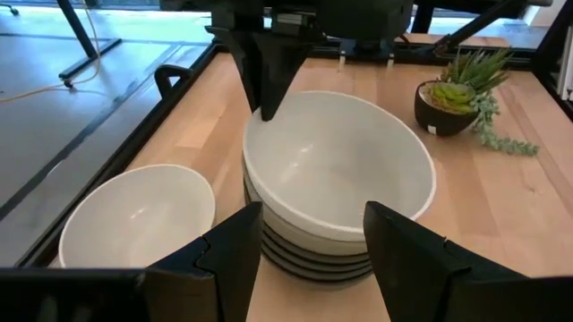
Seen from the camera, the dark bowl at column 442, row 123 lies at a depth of 45.2 cm.
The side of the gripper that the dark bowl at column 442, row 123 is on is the right.
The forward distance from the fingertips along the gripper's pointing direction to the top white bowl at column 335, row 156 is 18.3 cm.
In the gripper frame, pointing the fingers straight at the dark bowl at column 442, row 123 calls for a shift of 22.9 cm right and 3.9 cm down.
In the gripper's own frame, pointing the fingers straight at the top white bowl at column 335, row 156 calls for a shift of 3.6 cm right and 3.7 cm down.
